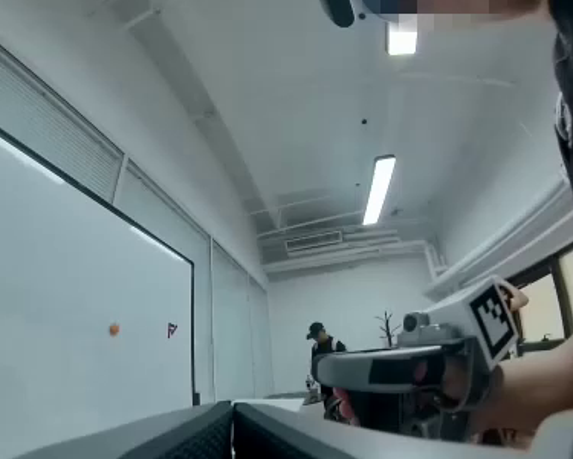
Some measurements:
I'm wondering how far the point at (113, 201) is from the point at (28, 302). Answer in m. 0.89 metres
distance from camera to the small orange magnet at (115, 332)? Answer in m. 0.45 metres
Which is nearer to us in this shot, the point at (112, 187) or the point at (369, 297)? the point at (112, 187)
camera distance: the point at (113, 201) less than the point at (361, 334)? yes
Does the camera see the point at (173, 244) from a shorter distance than the point at (343, 208)? yes
depth of the point at (28, 302)
Answer in m. 0.25 metres
Distance, the small orange magnet at (115, 332) to the point at (112, 187)? Answer in m. 0.92 metres
Judging from the image, how far is the point at (369, 297) from the point at (343, 208)? Answer in m. 1.58 metres
